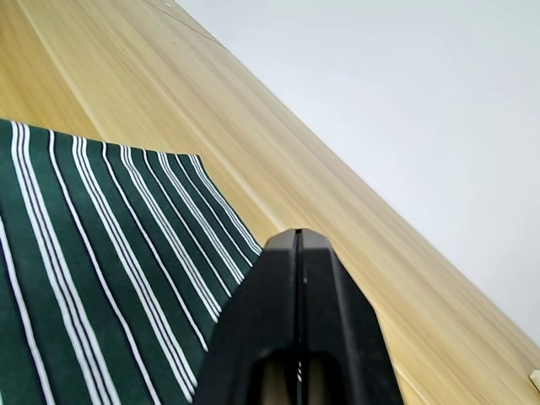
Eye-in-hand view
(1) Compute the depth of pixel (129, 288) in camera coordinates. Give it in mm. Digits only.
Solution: 143
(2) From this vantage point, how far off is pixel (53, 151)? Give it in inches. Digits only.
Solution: 6.9
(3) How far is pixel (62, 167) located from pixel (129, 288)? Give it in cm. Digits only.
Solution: 9.8
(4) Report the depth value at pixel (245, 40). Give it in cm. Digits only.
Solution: 66.4
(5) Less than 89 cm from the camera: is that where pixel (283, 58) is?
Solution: Yes.
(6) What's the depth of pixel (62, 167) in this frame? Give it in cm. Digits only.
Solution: 17.1
